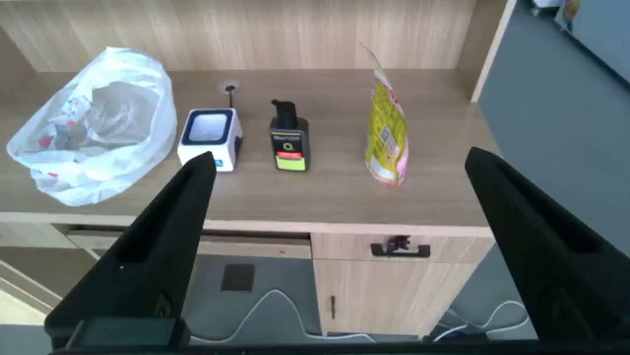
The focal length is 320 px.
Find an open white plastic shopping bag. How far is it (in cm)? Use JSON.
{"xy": [94, 108], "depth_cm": 66.9}
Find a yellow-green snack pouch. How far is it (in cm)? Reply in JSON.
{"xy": [387, 125], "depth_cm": 50.4}
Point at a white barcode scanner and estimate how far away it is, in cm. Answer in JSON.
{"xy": [210, 137], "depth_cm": 58.2}
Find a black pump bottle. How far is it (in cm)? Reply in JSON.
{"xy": [286, 138], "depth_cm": 54.4}
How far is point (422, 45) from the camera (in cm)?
78.5
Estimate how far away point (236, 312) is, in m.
1.075
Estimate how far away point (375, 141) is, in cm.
54.6
